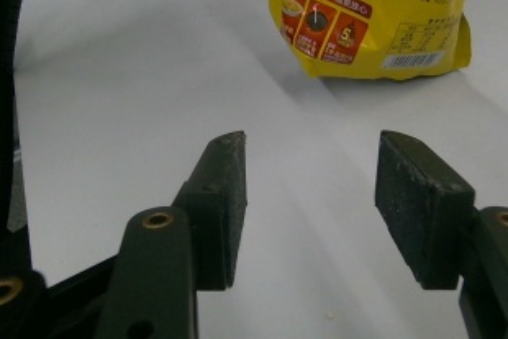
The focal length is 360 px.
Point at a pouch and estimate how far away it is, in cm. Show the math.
Pixel: (372, 13)
Opposite edges: (271, 13), (462, 13)
Apparent span = 462 - 271 = 191 px
True span ≈ 10.0 cm
Depth = focal length · true span / apparent span = 360 · 10.0 / 191 = 18.8 cm
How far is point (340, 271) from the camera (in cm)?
15.9
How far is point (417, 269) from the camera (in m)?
0.080
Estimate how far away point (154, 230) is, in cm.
6.6
